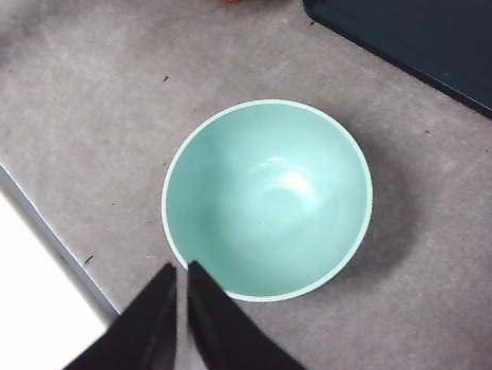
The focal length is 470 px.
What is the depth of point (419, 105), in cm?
31.2
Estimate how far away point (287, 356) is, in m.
0.08
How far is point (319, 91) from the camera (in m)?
0.34
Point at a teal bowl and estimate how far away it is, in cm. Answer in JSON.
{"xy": [266, 200], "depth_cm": 32.3}
